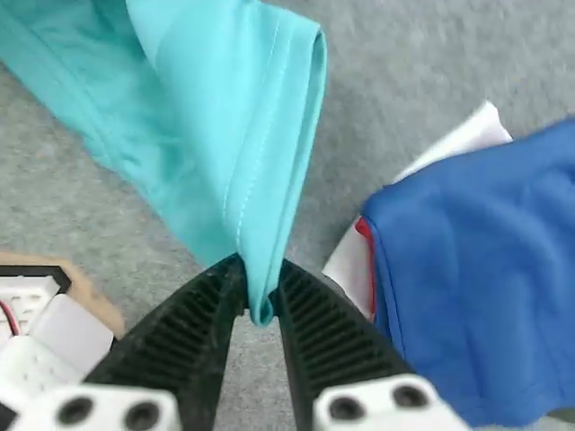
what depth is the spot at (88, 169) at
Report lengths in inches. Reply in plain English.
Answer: The spot at (88, 169) appears at a camera distance of 9 in.
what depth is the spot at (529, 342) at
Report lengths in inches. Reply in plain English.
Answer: The spot at (529, 342) appears at a camera distance of 9 in.
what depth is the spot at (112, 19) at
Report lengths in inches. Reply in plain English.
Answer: The spot at (112, 19) appears at a camera distance of 8 in.
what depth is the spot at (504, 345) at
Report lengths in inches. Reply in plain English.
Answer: The spot at (504, 345) appears at a camera distance of 9 in.
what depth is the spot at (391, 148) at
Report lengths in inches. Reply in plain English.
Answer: The spot at (391, 148) appears at a camera distance of 10 in.
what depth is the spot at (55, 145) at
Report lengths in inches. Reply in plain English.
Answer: The spot at (55, 145) appears at a camera distance of 9 in.
